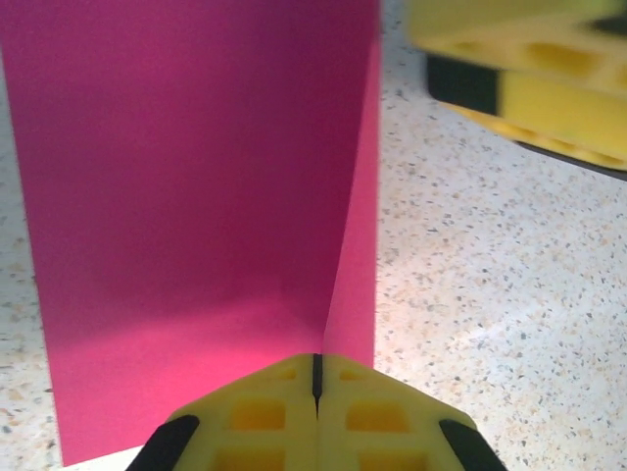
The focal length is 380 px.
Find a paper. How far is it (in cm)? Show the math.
Location: (192, 144)
Endpoints: (30, 232), (374, 232)
Size in pixels = 374 − 30 = 344 px
True size ≈ 13.8 cm
Depth = focal length × true size ÷ size in pixels = 380 × 13.8 ÷ 344 = 15.2 cm
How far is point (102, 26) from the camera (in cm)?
14.5
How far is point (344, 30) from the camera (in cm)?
17.7
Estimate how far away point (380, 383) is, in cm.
7.4
